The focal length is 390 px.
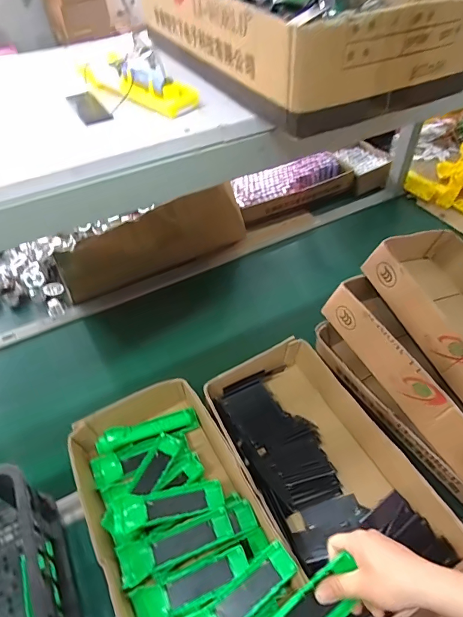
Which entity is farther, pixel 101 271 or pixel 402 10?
pixel 101 271

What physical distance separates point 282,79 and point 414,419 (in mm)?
526

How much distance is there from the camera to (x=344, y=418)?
699mm

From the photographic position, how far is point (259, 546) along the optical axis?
0.591 m

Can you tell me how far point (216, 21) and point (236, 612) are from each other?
2.200ft

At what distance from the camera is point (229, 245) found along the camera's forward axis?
1100 millimetres

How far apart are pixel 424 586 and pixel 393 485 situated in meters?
0.275

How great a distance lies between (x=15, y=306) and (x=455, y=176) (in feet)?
4.419

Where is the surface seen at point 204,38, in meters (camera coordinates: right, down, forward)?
(-0.028, -0.282, 0.406)

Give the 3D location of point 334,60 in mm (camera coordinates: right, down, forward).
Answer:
(78, -190, 298)

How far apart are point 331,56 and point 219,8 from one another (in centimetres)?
13.6

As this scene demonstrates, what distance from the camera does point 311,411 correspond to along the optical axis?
74.6 cm

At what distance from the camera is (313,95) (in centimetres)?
31.2

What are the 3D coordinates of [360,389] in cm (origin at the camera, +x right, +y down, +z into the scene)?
(23.0, 14.6, 69.9)

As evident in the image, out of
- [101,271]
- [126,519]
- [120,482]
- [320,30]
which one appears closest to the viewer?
[320,30]

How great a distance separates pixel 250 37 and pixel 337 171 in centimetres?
98.0

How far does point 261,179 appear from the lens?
120.5cm

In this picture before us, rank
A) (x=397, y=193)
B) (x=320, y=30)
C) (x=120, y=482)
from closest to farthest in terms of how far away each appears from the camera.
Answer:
(x=320, y=30)
(x=120, y=482)
(x=397, y=193)

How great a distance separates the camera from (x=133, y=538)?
0.559 metres

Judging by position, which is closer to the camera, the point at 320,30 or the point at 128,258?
the point at 320,30

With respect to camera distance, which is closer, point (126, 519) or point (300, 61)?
point (300, 61)

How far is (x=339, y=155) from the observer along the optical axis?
1.376m

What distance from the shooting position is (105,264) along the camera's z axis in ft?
2.624
